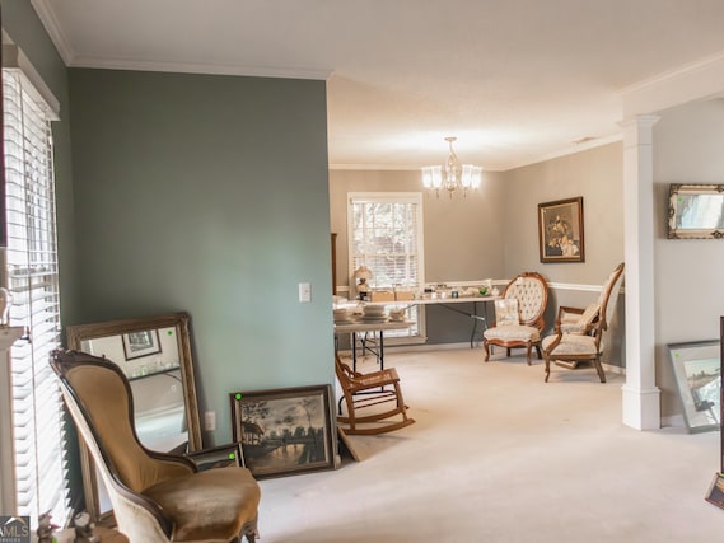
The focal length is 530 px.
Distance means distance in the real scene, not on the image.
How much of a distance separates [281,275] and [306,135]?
93 centimetres

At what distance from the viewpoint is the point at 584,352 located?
5667 millimetres

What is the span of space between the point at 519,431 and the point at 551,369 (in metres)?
2.32

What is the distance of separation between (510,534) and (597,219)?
14.8 ft

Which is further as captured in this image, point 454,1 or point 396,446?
point 396,446

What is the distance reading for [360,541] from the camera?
2.55 meters

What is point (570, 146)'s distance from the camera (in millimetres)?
6395

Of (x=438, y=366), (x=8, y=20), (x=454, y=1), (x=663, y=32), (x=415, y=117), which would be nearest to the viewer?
(x=8, y=20)

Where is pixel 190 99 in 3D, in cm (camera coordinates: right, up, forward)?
(-107, 107, 326)

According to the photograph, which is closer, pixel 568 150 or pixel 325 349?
pixel 325 349

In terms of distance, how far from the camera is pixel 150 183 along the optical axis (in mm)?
3220

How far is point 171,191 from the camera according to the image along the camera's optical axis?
3.25 meters

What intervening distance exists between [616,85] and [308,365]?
3.04 m

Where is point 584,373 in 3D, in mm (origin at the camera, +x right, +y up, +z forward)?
(2520, -1152, 5985)

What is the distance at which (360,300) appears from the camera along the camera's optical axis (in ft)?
22.0

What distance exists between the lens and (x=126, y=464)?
2.09m

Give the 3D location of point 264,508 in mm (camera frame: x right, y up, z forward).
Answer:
(-544, -1313, 2914)

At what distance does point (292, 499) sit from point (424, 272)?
4.81 meters

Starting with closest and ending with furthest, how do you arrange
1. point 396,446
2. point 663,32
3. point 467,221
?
1. point 663,32
2. point 396,446
3. point 467,221

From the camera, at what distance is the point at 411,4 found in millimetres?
2485

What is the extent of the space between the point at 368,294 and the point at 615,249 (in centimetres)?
298

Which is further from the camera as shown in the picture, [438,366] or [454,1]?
[438,366]

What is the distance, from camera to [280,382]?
3447 mm
